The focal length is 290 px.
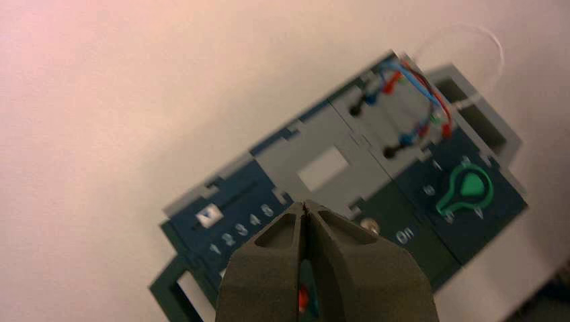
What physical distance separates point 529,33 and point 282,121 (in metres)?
0.41

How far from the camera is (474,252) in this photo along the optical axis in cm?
28.7

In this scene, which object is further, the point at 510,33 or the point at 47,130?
the point at 510,33

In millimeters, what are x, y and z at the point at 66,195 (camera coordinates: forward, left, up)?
(359, 272, -42)

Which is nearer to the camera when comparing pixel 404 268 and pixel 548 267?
pixel 404 268

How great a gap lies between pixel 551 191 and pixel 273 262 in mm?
472

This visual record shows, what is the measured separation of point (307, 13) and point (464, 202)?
0.34 meters

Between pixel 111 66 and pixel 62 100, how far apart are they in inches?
3.09

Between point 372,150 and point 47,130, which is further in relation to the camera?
point 47,130

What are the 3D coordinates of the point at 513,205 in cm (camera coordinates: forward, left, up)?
(30.0, -23.9, -4.5)

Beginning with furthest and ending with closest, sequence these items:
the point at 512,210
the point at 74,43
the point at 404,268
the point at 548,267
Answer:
1. the point at 74,43
2. the point at 548,267
3. the point at 512,210
4. the point at 404,268

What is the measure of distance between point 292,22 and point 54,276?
453 mm

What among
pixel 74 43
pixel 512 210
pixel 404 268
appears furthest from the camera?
pixel 74 43

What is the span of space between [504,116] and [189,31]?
0.47 metres

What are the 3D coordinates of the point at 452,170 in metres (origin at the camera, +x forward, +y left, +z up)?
(0.302, -0.175, -0.008)

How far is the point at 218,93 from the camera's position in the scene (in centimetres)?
40.0

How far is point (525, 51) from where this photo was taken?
43.3 cm

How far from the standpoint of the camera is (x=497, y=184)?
30.4 cm

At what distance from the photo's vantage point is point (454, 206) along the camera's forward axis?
276mm

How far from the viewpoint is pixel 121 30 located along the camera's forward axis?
41.4 cm

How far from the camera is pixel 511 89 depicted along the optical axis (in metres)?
0.42

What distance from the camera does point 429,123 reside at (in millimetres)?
314

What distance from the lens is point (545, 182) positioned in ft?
1.27
